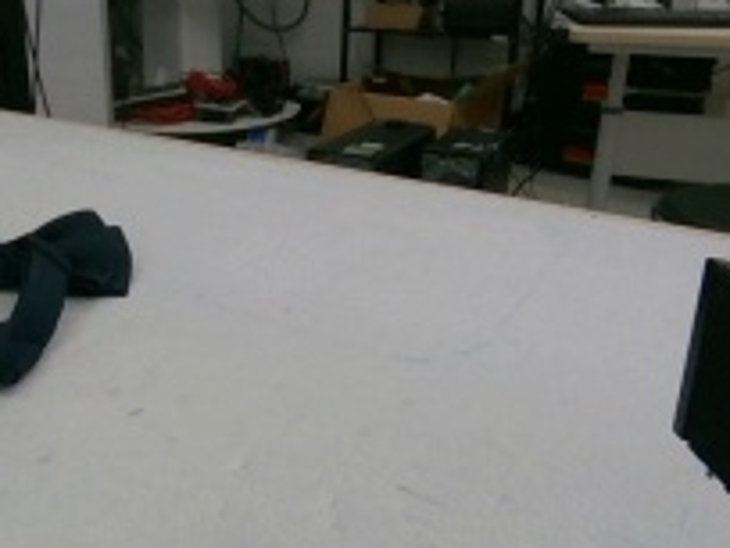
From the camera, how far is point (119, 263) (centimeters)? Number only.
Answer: 32.2
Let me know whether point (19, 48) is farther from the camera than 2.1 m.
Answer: no
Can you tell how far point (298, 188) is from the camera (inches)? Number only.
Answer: 18.3
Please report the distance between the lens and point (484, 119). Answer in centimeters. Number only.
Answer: 276.0
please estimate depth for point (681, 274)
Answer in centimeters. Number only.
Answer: 36.6
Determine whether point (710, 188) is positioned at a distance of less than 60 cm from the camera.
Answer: no
